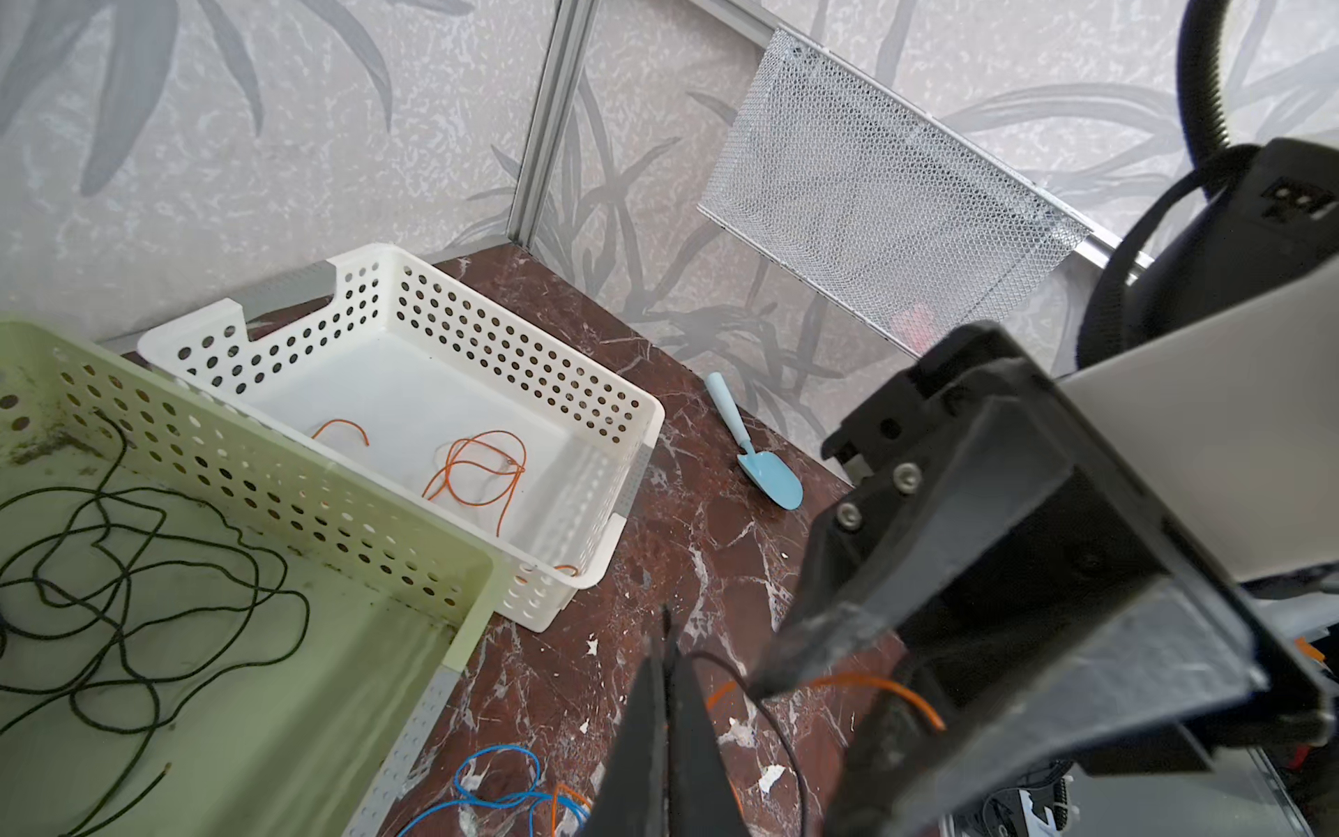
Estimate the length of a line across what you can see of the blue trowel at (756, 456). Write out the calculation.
Physical span ≈ 19.3 cm
Opposite edges: (706, 387), (796, 510)
Apparent span = sqrt((796 - 706)^2 + (510 - 387)^2) = 152 px
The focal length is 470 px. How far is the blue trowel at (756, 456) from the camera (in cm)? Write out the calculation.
Depth = focal length * physical span / apparent span = 470 * 19.3 / 152 = 59.7 cm
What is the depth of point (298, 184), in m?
0.431
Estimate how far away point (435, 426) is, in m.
0.415
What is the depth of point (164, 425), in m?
0.268
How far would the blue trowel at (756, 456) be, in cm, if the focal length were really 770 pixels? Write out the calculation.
Depth = focal length * physical span / apparent span = 770 * 19.3 / 152 = 97.8 cm
